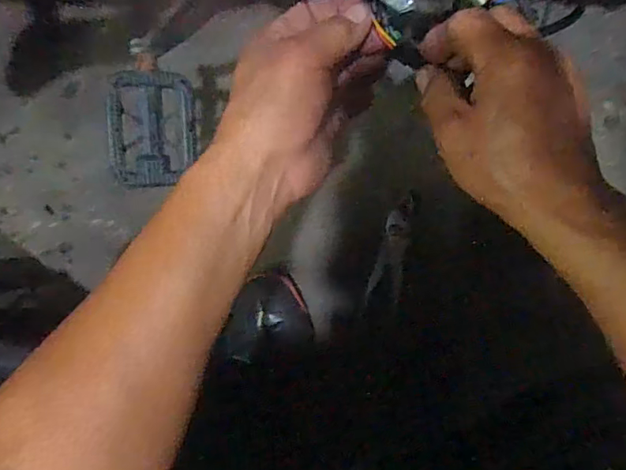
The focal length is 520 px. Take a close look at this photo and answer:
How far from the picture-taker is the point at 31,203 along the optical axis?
67.8 cm

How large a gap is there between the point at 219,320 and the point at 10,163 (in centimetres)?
51.3

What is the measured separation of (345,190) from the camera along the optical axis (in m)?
0.61

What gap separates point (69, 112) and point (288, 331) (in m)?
0.38

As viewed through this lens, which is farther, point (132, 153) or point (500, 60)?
point (132, 153)

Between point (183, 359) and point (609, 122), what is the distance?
0.55 meters

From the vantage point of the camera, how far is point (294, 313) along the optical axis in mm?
620

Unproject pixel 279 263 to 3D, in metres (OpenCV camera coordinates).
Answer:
(-0.040, 0.034, 0.620)

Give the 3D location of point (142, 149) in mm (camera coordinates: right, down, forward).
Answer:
(-142, -71, 438)

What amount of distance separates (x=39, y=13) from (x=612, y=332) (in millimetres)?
691

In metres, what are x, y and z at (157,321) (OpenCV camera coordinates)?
(-0.069, 0.039, 0.235)

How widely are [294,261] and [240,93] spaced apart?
0.37 meters

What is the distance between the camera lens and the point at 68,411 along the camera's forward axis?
210mm

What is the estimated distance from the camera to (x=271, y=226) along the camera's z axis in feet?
0.92

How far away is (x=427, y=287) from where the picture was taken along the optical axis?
1.944 feet

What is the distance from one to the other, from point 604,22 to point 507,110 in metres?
0.41

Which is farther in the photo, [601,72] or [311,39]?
[601,72]

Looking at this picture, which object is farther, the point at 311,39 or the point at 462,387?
the point at 462,387

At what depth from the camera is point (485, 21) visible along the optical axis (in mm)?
256

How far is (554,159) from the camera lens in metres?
0.24

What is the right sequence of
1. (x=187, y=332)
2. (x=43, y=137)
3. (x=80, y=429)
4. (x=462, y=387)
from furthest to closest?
1. (x=43, y=137)
2. (x=462, y=387)
3. (x=187, y=332)
4. (x=80, y=429)

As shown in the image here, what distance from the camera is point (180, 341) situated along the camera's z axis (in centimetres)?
24.0

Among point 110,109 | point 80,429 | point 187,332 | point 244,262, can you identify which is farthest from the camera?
point 110,109
